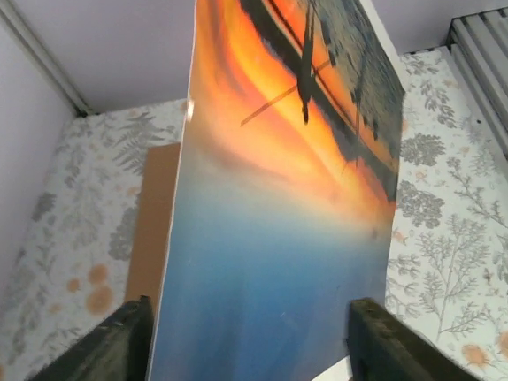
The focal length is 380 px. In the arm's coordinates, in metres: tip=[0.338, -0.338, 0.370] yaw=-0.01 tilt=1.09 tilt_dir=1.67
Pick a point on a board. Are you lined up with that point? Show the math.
Board: pixel (285, 196)
Spot straight below the gripper: below the picture
Gap right in the picture ≈ 0.005 m
Gap up in the picture ≈ 0.073 m
Picture right, in the arm's axes = (cos(yaw), sin(yaw)) = (cos(-0.01), sin(-0.01)) = (1.000, -0.010)
Picture up, in the arm's axes = (-sin(yaw), cos(yaw)) = (0.010, 1.000)
Move = gap right × picture right + gap up × picture up = 0.005 × (1.000, -0.010) + 0.073 × (0.010, 1.000) = (0.006, 0.073) m
Goal = tip + move = (0.338, -0.338) + (0.006, 0.073) = (0.344, -0.265) m
Length of the move = √(0.006² + 0.073²) = 0.073 m
Lined up (within 0.02 m)? 0.073 ≥ 0.02, so no
